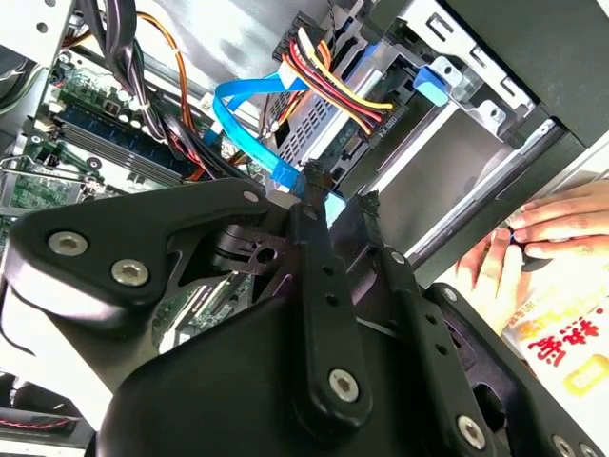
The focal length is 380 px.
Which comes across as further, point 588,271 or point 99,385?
point 588,271

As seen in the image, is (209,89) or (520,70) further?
(209,89)

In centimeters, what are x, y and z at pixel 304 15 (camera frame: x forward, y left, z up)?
(16.8, -0.1, 9.4)

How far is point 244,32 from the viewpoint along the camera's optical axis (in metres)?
0.29

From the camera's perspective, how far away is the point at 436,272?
22.4 cm

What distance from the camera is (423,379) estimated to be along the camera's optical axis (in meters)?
0.07

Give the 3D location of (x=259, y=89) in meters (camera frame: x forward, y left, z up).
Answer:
(0.188, 0.022, 0.068)

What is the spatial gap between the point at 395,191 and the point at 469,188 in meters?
0.07

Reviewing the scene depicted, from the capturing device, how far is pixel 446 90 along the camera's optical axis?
17.2 centimetres

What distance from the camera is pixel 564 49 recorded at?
0.502 feet

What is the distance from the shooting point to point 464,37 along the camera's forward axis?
148 millimetres

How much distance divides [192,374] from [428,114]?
16.7cm

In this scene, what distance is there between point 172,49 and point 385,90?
171 millimetres

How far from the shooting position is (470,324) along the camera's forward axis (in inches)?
4.19

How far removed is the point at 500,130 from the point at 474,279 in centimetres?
29.6

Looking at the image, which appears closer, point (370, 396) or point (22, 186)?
point (370, 396)

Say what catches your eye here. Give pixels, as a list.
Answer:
- blue flat wire (248, 94)

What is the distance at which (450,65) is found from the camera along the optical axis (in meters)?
0.16
